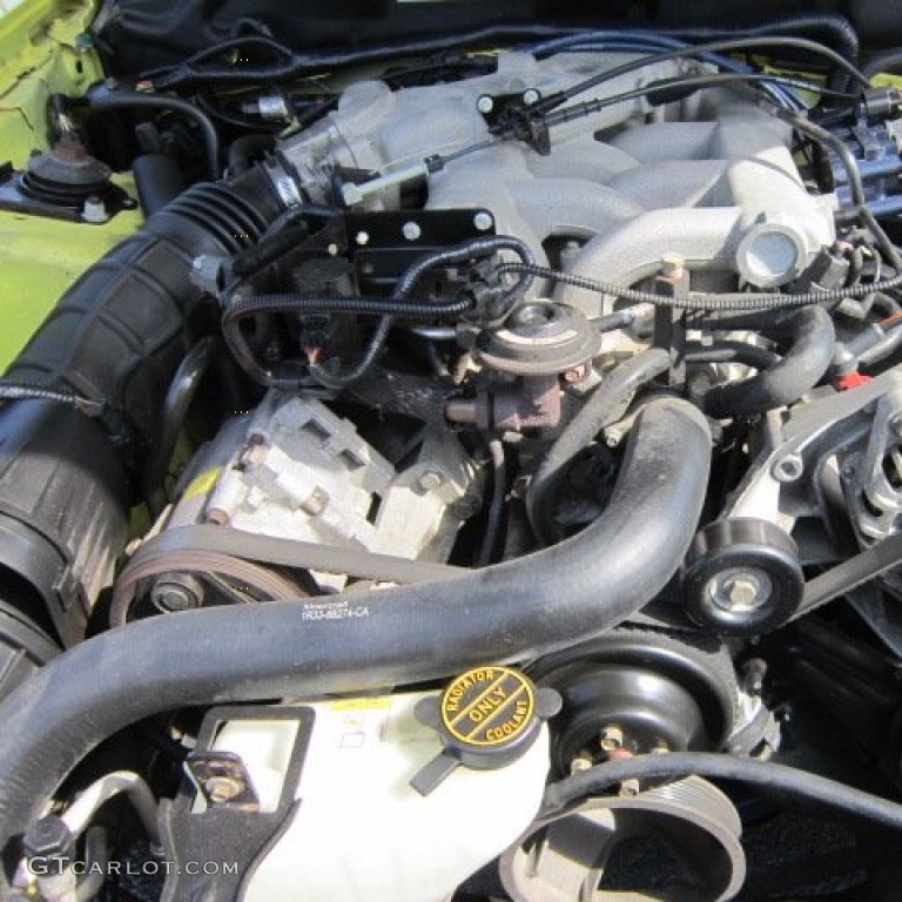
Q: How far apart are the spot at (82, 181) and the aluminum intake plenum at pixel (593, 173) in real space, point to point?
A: 54.9 centimetres
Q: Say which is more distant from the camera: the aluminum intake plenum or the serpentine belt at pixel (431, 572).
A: the aluminum intake plenum
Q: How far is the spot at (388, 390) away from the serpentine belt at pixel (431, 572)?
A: 16.1 centimetres
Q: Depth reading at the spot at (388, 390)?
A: 108.7 centimetres
